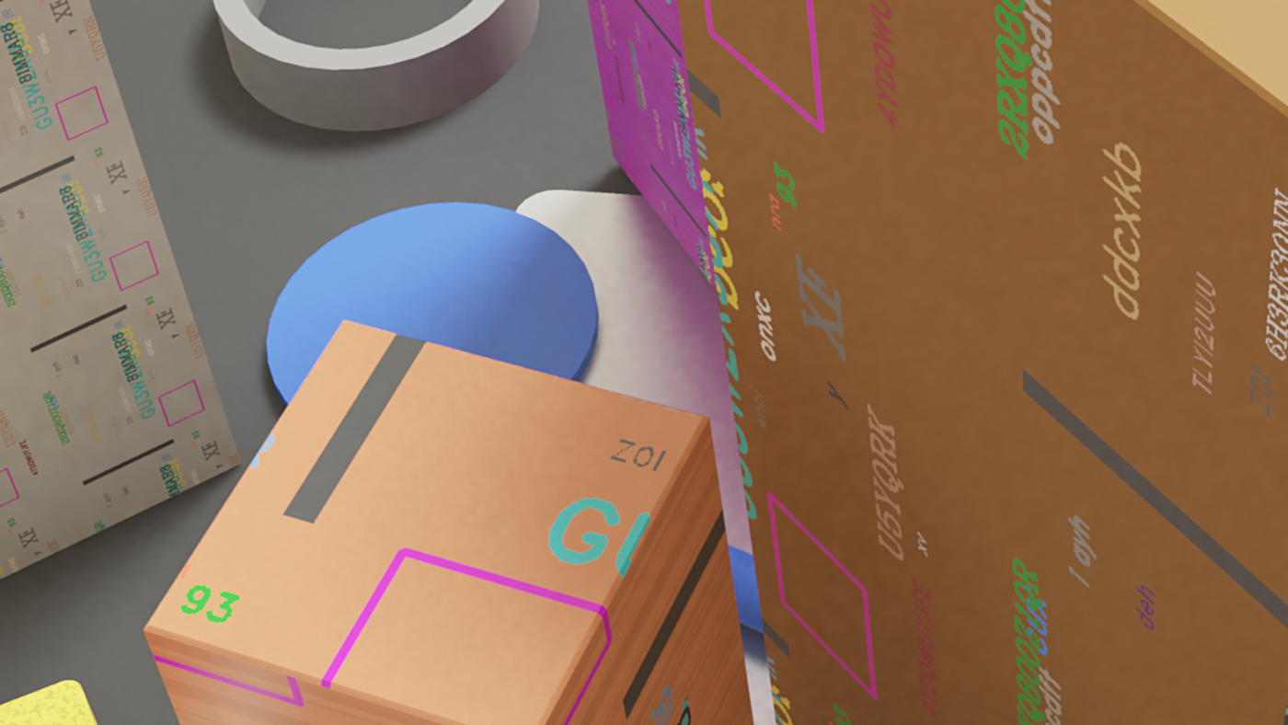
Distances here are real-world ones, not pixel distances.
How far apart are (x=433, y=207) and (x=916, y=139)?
37.3 cm

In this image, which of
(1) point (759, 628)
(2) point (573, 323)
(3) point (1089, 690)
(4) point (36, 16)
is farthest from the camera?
(2) point (573, 323)

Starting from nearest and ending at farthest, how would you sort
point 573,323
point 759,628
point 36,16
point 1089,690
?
1. point 1089,690
2. point 36,16
3. point 759,628
4. point 573,323

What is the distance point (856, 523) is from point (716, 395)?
0.204 m

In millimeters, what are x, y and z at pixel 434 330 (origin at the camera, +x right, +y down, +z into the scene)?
(-55, -8, 805)

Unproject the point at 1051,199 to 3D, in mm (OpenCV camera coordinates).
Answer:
(59, -24, 448)

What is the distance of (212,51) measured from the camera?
35.30 inches

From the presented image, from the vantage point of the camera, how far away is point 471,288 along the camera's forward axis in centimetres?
81.4

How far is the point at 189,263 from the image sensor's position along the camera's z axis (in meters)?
0.841

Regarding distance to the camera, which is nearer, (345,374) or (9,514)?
(345,374)

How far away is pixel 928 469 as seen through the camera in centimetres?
54.0

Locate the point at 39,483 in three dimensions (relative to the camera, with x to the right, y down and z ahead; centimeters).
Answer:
(-14.9, 3.0, 75.8)

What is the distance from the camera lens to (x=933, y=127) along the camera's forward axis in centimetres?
46.9

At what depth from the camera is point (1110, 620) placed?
0.507 m

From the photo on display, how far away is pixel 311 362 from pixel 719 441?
11.1cm

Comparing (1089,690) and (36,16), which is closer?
(1089,690)

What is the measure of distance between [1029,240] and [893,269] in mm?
51

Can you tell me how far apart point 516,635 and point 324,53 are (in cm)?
38.1

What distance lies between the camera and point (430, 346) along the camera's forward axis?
1.795ft

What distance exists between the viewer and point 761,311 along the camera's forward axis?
1.868 ft

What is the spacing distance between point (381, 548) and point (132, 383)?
24.9cm

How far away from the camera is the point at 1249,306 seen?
0.415m
